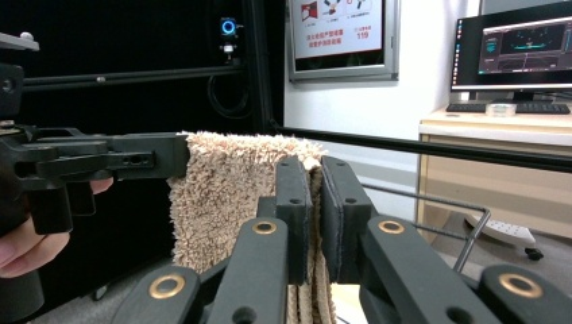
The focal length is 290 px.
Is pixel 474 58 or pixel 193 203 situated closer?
pixel 193 203

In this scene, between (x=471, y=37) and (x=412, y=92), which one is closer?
(x=412, y=92)

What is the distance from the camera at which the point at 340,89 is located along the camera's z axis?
1492mm

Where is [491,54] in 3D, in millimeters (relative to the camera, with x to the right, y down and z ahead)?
(979, -508, 1380)

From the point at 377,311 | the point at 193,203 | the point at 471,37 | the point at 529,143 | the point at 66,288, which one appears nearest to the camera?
the point at 377,311

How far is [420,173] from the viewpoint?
1.369 meters

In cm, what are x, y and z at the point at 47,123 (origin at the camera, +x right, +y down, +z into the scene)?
(-83.4, -13.4, 102.1)

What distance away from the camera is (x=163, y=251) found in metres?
1.631

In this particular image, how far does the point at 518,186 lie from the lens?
1.140 m

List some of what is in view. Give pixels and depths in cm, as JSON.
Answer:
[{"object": "towel", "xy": [223, 196], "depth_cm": 17.5}]

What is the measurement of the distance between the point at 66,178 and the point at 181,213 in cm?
6.3

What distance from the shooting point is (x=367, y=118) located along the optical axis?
143.1 centimetres

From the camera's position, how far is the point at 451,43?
145.7 cm

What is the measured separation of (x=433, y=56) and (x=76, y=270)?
1897 millimetres

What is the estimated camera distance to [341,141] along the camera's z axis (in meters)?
1.247

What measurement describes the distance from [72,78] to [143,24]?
368mm

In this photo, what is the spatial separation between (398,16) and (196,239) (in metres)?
1.315

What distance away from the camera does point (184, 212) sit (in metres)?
0.183
